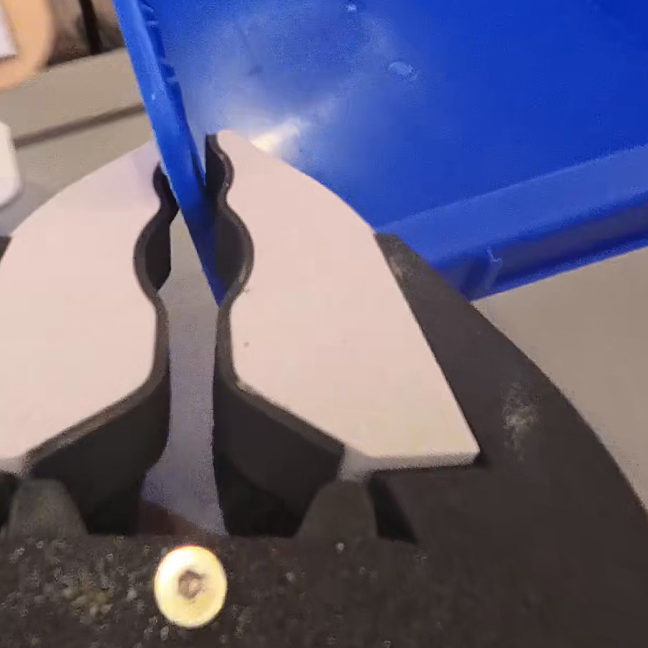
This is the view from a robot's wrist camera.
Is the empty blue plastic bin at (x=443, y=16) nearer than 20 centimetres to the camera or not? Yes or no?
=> no
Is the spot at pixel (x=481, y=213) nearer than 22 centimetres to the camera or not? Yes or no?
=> yes
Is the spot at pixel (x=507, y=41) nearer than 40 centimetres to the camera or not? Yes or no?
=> yes
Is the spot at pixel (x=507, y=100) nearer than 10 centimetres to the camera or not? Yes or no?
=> no
